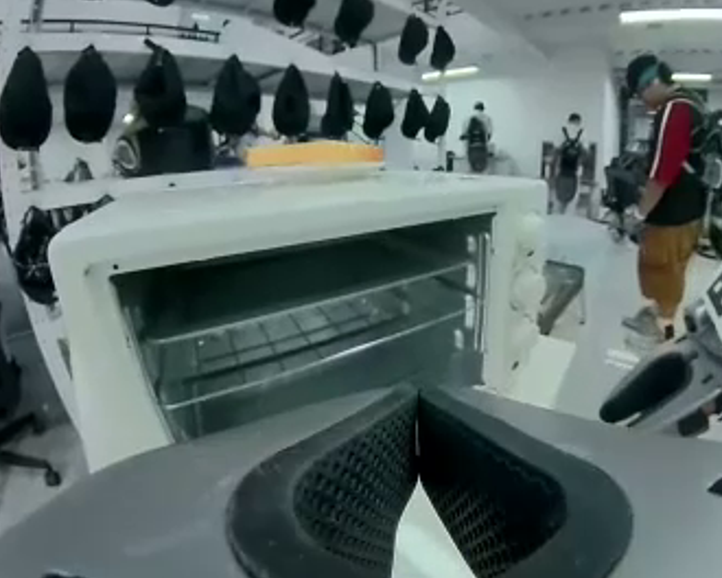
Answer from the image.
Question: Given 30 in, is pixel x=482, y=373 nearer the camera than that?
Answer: Yes

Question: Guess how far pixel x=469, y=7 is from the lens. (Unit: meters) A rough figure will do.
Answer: 2.36 m

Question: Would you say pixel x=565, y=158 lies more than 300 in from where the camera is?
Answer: No

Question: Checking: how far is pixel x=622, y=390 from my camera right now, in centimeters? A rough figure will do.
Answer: 27 cm

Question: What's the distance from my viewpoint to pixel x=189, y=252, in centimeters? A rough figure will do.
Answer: 18 cm

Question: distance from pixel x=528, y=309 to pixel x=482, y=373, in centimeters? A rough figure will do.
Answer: 10 cm

